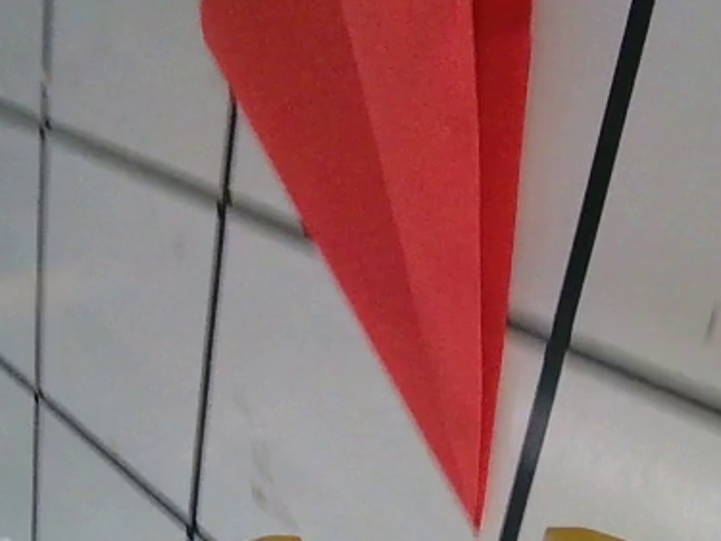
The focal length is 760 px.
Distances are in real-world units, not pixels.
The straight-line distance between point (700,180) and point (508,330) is 4.5cm.
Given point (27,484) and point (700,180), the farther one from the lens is point (27,484).
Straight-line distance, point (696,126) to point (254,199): 10.8cm.
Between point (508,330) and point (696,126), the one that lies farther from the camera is point (508,330).
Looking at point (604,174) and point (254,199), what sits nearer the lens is point (604,174).
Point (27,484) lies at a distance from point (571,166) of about 26.6cm.
